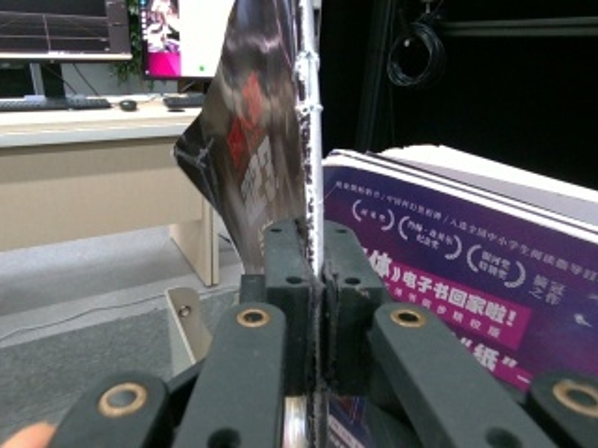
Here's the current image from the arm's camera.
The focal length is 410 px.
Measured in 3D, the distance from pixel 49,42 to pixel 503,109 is 60.4 in.
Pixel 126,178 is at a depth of 54.3 in.
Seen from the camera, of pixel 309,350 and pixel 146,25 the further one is pixel 146,25.
